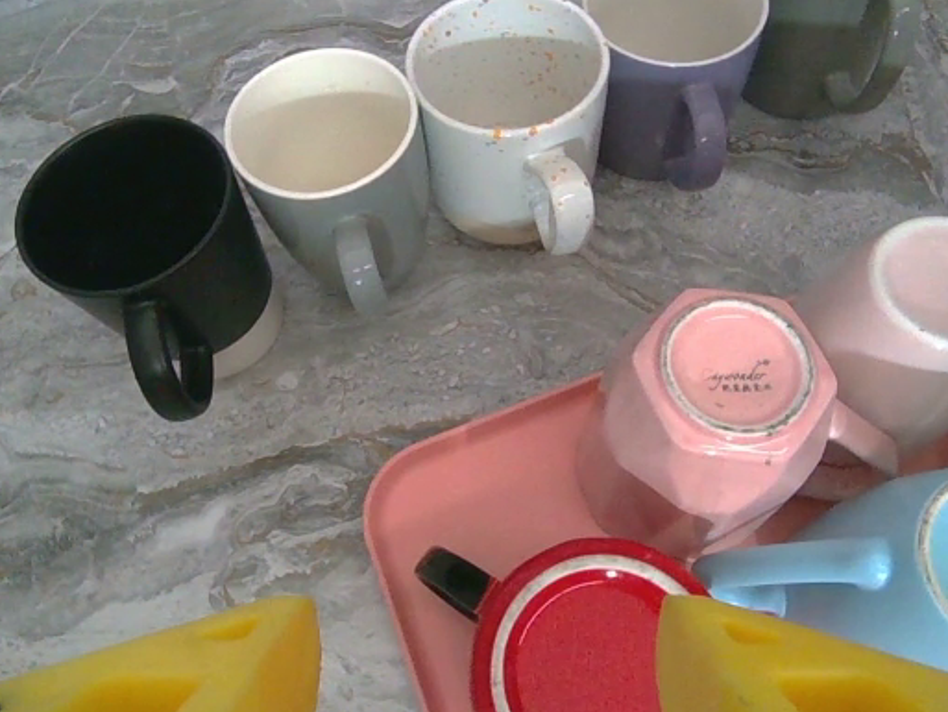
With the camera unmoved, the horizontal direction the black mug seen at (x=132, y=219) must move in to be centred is right.
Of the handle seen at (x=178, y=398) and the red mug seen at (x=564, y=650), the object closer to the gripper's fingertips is the red mug.
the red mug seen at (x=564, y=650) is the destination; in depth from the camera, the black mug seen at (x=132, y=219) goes closer
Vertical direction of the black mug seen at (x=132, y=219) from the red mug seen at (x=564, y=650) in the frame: up
